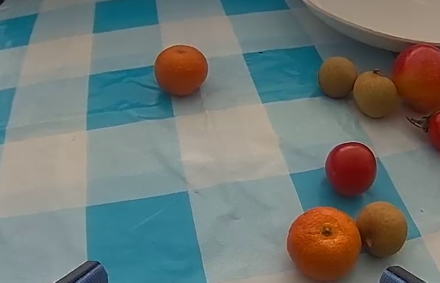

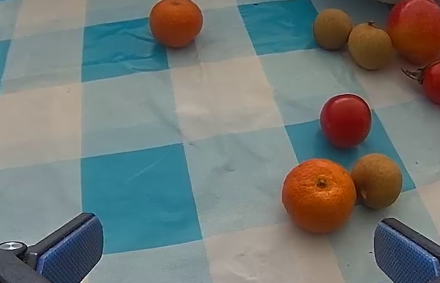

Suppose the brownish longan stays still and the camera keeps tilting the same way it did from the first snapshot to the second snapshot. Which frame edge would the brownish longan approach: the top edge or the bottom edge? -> The top edge
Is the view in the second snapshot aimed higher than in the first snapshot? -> No
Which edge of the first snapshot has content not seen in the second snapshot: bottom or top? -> Top
